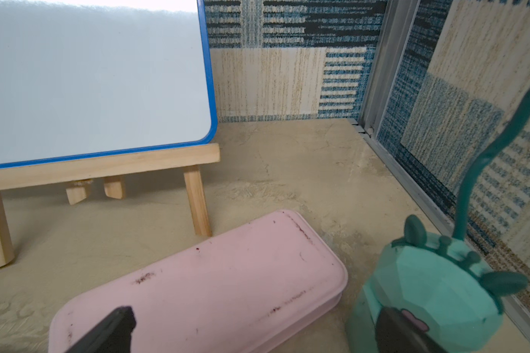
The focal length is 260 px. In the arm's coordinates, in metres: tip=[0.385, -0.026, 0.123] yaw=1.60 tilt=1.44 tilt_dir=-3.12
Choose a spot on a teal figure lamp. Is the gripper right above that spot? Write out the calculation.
Teal figure lamp: pixel (436, 295)
Spot straight below the gripper: below the picture
Offset right in the picture: about 0.087 m
Offset up in the picture: about 0.021 m
Picture right, in the arm's axes = (cos(yaw), sin(yaw)) = (cos(1.60), sin(1.60)) = (-0.029, 1.000)
Picture up, in the arm's axes = (-sin(yaw), cos(yaw)) = (-1.000, -0.029)
Move = offset right * picture right + offset up * picture up = 0.087 * (-0.029, 1.000) + 0.021 * (-1.000, -0.029) = (-0.024, 0.086) m
New position = tip + move = (0.385, -0.026) + (-0.024, 0.086) = (0.361, 0.060) m
Distance to move = sqrt((-0.024)^2 + 0.086^2) = 0.089 m
Lined up (within 0.02 m)? 0.089 >= 0.02, so no
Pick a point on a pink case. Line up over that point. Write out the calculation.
Pink case: pixel (210, 291)
Spot straight below the gripper: below the picture
Offset right in the picture: about -0.032 m
Offset up in the picture: about 0.060 m
Picture right, in the arm's axes = (cos(yaw), sin(yaw)) = (cos(1.60), sin(1.60)) = (-0.029, 1.000)
Picture up, in the arm's axes = (-sin(yaw), cos(yaw)) = (-1.000, -0.029)
Move = offset right * picture right + offset up * picture up = -0.032 * (-0.029, 1.000) + 0.060 * (-1.000, -0.029) = (-0.059, -0.034) m
New position = tip + move = (0.385, -0.026) + (-0.059, -0.034) = (0.326, -0.060) m
Distance to move = sqrt((-0.059)^2 + (-0.034)^2) = 0.068 m
Lined up to begin with (within 0.02 m)? 0.068 >= 0.02, so no
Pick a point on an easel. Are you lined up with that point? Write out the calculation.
Easel: pixel (44, 62)
Spot straight below the gripper: below the picture
Offset right in the picture: about -0.160 m
Offset up in the picture: about 0.152 m
Picture right, in the arm's axes = (cos(yaw), sin(yaw)) = (cos(1.60), sin(1.60)) = (-0.029, 1.000)
Picture up, in the arm's axes = (-sin(yaw), cos(yaw)) = (-1.000, -0.029)
Move = offset right * picture right + offset up * picture up = -0.160 * (-0.029, 1.000) + 0.152 * (-1.000, -0.029) = (-0.147, -0.164) m
New position = tip + move = (0.385, -0.026) + (-0.147, -0.164) = (0.238, -0.190) m
Distance to move = sqrt((-0.147)^2 + (-0.164)^2) = 0.220 m
Lined up (within 0.02 m)? 0.220 >= 0.02, so no
